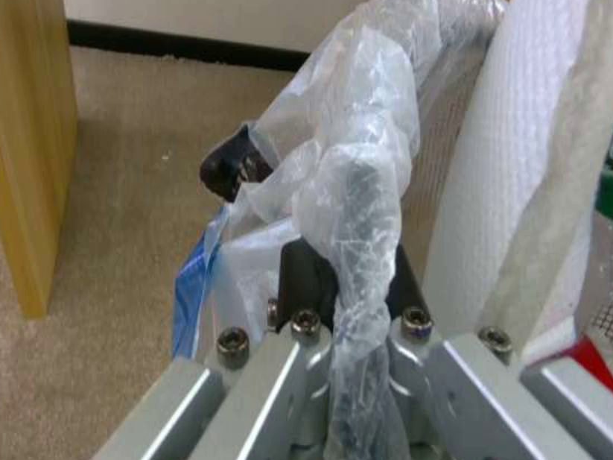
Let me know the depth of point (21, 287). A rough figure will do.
~445 millimeters.
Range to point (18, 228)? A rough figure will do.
~409 millimeters.
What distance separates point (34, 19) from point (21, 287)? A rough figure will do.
~255 millimeters.
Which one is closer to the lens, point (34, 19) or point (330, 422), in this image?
Point (330, 422).
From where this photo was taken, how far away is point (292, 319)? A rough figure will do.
~99 millimeters.
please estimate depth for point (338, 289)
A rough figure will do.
~114 millimeters.
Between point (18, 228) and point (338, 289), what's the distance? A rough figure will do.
~450 millimeters.
